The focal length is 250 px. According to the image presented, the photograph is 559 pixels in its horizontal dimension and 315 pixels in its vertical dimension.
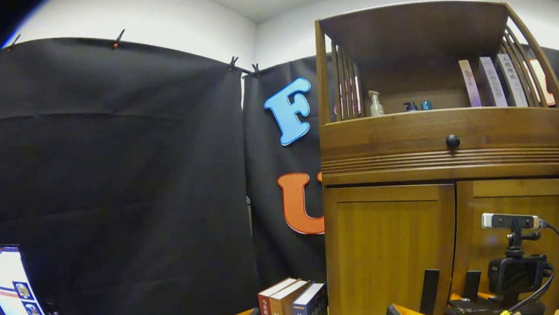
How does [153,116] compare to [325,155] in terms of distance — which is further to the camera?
[153,116]

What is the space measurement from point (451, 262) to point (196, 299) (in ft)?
3.039

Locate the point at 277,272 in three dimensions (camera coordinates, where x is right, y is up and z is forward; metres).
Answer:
(-0.025, -0.627, 1.090)

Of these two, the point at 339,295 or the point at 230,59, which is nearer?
the point at 339,295

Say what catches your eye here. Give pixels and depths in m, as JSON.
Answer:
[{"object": "shoe cabinet", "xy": [446, 153], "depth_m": 0.390}]

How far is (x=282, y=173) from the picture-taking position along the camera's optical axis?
1140 millimetres

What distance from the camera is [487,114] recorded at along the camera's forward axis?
1.153 ft

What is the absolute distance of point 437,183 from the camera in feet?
1.293

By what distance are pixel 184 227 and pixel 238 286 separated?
0.401 metres

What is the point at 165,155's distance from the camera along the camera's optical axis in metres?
0.906

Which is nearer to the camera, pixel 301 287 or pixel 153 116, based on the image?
pixel 301 287

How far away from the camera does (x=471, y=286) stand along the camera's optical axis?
0.303m

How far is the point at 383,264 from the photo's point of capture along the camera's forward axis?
42.9 cm

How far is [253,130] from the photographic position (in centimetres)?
121.7

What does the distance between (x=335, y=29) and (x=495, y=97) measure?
0.524 meters

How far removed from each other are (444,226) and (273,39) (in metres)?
1.898

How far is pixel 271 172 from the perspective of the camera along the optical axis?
45.70 inches

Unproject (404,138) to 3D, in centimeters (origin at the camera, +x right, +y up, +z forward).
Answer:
(24.4, 5.0, 44.6)
